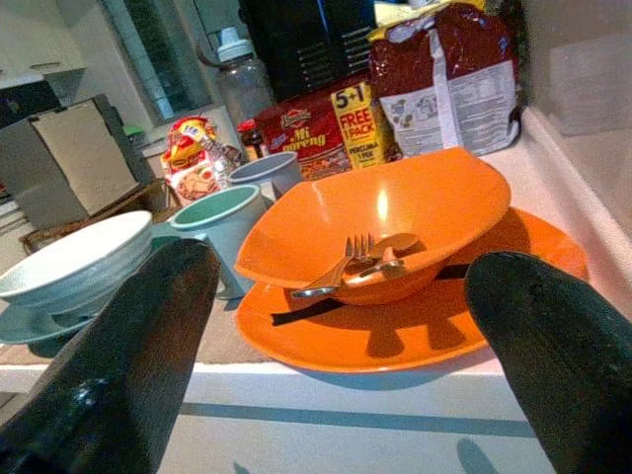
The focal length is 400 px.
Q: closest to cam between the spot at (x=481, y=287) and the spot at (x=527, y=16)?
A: the spot at (x=481, y=287)
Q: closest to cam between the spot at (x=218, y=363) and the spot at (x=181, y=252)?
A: the spot at (x=181, y=252)
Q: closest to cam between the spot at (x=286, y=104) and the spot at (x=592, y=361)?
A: the spot at (x=592, y=361)
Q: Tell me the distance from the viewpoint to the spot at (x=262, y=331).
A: 270 mm
